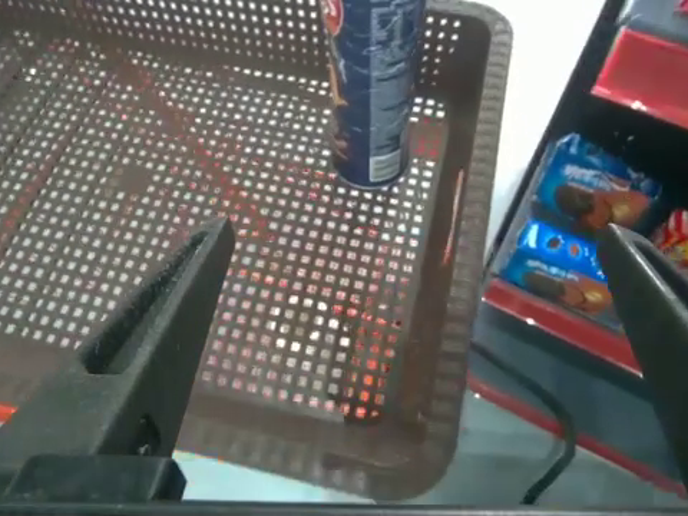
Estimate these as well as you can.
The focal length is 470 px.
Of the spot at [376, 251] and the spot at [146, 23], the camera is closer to the spot at [376, 251].
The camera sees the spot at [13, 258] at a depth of 368 mm.
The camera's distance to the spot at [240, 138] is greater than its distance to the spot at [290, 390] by 91 mm.
